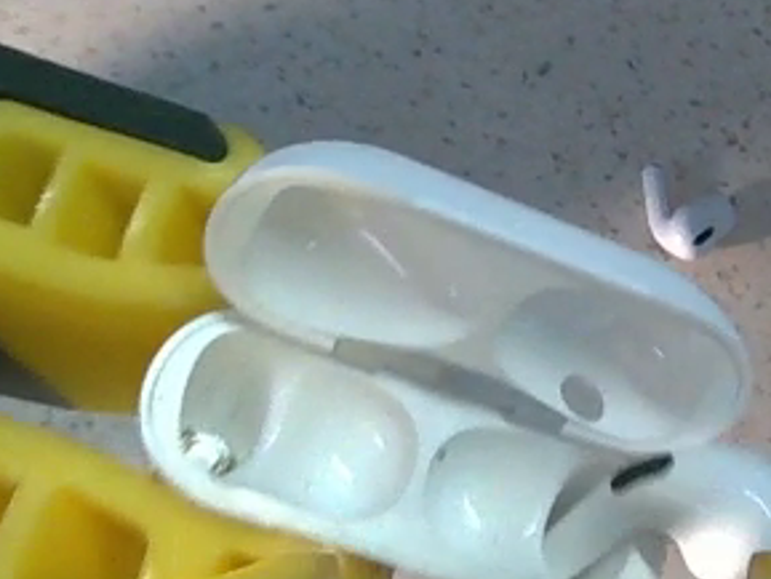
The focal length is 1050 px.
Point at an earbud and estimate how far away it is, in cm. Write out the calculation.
Position in the image: (689, 228)
Endpoints: (644, 201), (722, 236)
Span in the image = √((722 − 644)² + (236 − 201)²) = 85 px
Actual span ≈ 2.5 cm
Distance from the camera = focal length × actual span / span in the image = 1050 × 2.5 / 85 = 30.9 cm
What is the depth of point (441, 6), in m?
0.34
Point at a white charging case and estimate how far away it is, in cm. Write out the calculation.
Position in the image: (452, 388)
Endpoints: (426, 574), (559, 220)
Span in the image = √((559 − 426)² + (574 − 220)²) = 378 px
Actual span ≈ 4.0 cm
Distance from the camera = focal length × actual span / span in the image = 1050 × 4.0 / 378 = 11.1 cm
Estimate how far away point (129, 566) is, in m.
0.10
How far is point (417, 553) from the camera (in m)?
0.11
